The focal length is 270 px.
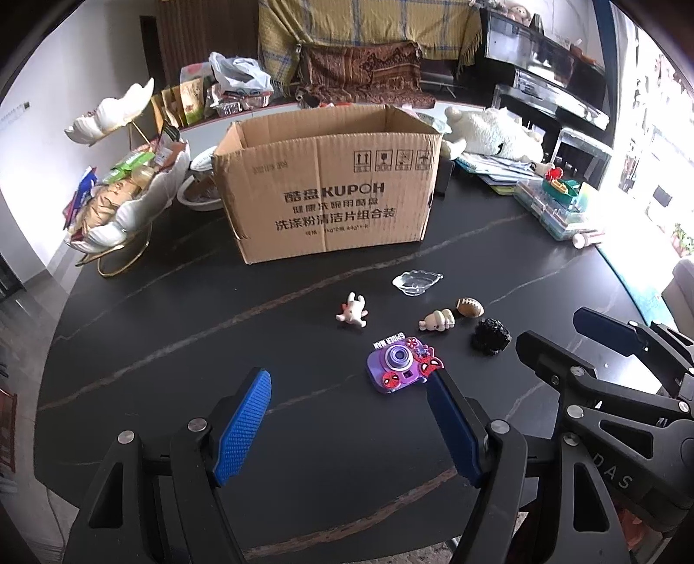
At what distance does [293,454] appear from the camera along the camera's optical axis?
19.9 centimetres

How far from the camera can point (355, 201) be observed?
27.6 cm

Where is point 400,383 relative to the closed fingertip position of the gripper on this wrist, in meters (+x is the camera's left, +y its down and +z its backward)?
(-0.045, 0.035, -0.088)

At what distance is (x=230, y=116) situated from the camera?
3.342 feet

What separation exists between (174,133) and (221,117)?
962 millimetres

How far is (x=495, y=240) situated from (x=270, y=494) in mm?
422

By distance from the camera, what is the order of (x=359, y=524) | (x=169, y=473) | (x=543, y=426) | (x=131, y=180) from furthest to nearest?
(x=131, y=180), (x=543, y=426), (x=359, y=524), (x=169, y=473)

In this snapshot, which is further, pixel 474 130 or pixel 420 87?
pixel 420 87

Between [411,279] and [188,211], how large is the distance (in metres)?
0.42

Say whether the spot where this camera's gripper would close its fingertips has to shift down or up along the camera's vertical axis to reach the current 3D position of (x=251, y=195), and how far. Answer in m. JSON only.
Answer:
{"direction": "up", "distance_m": 0.143}

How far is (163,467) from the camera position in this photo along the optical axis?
59 millimetres

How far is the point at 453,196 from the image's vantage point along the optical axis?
420 mm

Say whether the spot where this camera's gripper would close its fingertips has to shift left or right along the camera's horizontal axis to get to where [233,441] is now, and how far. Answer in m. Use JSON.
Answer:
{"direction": "left", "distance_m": 0.037}

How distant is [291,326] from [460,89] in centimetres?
183.4

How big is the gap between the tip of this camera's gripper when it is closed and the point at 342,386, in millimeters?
115

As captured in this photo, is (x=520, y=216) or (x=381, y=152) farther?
(x=520, y=216)

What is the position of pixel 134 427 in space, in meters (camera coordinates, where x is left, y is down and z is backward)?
(0.233, 0.137, -0.199)

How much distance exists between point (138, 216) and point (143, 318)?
145 millimetres

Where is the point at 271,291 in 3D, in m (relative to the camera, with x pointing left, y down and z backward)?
(0.089, -0.012, -0.304)

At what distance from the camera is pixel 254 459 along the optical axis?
19.6 cm

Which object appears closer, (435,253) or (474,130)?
(435,253)

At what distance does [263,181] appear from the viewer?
0.773 feet

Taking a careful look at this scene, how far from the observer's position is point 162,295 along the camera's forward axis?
12.00 inches

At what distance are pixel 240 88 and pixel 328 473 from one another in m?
1.59

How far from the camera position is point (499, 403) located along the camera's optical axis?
0.711ft

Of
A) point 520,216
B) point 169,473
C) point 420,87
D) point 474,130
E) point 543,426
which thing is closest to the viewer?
point 169,473

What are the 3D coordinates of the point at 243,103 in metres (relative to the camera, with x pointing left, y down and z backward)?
(0.513, -0.980, -0.982)
